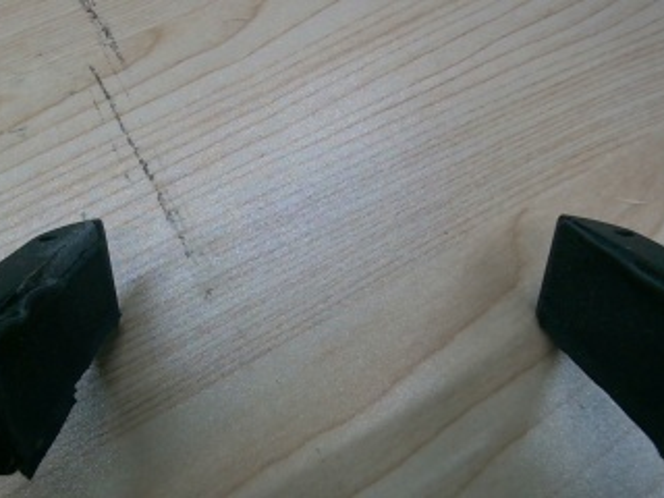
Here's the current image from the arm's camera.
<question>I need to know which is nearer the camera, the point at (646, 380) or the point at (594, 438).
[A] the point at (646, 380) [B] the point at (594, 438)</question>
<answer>[A]</answer>
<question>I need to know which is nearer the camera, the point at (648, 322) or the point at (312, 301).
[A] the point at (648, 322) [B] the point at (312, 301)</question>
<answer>[A]</answer>
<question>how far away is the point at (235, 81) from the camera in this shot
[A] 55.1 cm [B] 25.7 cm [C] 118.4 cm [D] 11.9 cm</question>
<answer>[D]</answer>
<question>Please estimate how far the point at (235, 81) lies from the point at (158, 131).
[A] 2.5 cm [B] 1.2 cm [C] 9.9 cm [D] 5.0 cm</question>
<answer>[A]</answer>
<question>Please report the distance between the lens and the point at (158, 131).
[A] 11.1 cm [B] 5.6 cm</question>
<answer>[A]</answer>
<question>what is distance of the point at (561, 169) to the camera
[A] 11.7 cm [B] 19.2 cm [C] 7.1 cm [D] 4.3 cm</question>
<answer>[A]</answer>
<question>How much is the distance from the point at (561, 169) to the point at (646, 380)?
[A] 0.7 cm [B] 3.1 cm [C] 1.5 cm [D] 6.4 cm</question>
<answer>[D]</answer>
